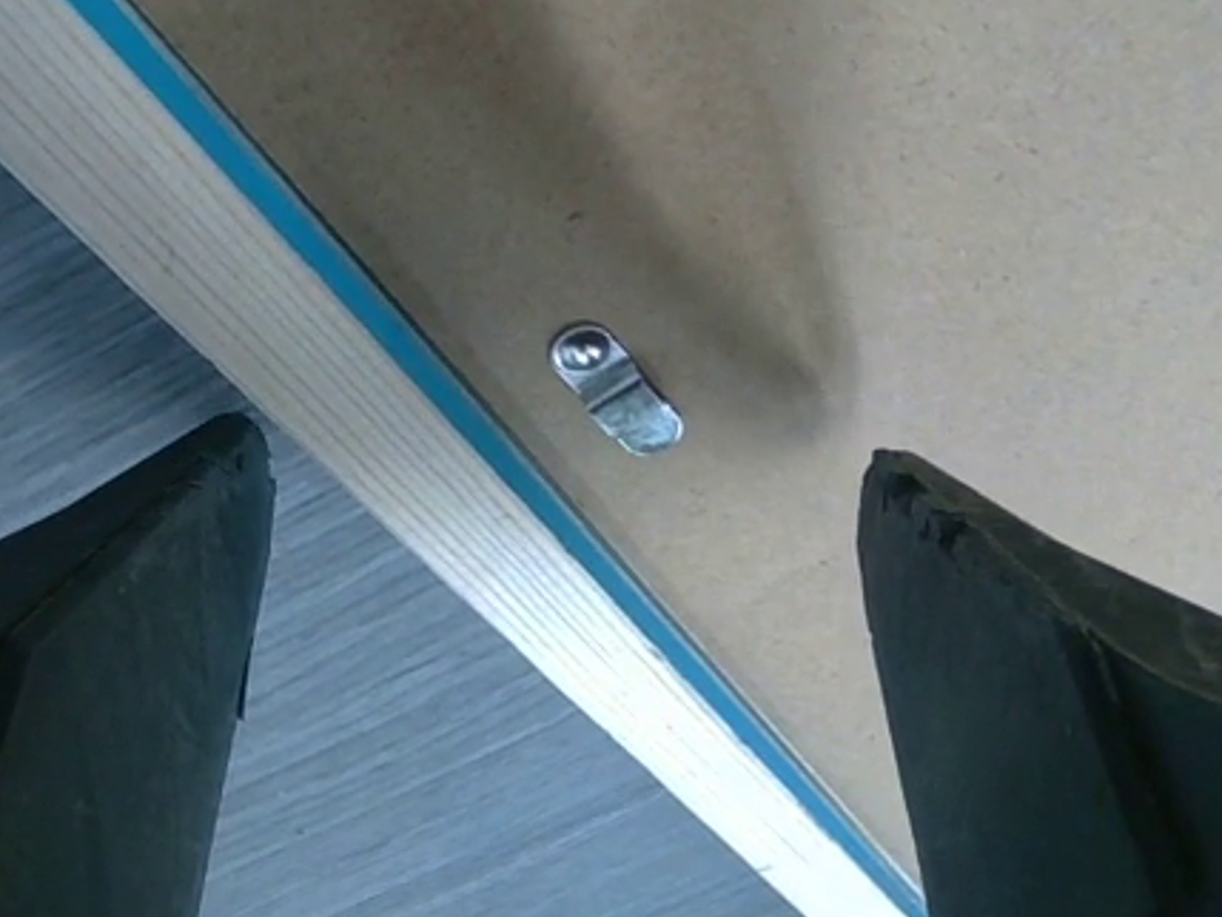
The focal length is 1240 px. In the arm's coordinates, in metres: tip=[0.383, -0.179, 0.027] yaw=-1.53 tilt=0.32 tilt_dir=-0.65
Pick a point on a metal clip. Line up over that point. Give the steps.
Metal clip: pixel (596, 368)
Spot straight below the gripper: (553, 426)
Error right in the image ≈ 0.005 m
Error up in the image ≈ 0.008 m
Image right, in the arm's axes = (cos(yaw), sin(yaw)) = (cos(-1.53), sin(-1.53)) = (0.041, -0.999)
Image up, in the arm's axes = (-sin(yaw), cos(yaw)) = (0.999, 0.041)
Move = error right · image right + error up · image up = 0.005 · (0.041, -0.999) + 0.008 · (0.999, 0.041) = (0.008, -0.005) m
Goal = tip + move = (0.383, -0.179) + (0.008, -0.005) = (0.391, -0.184) m
Distance to move = √(0.008² + (-0.005)²) = 0.009 m
Lined up to begin with (within 0.02 m)? 0.009 < 0.02, so yes
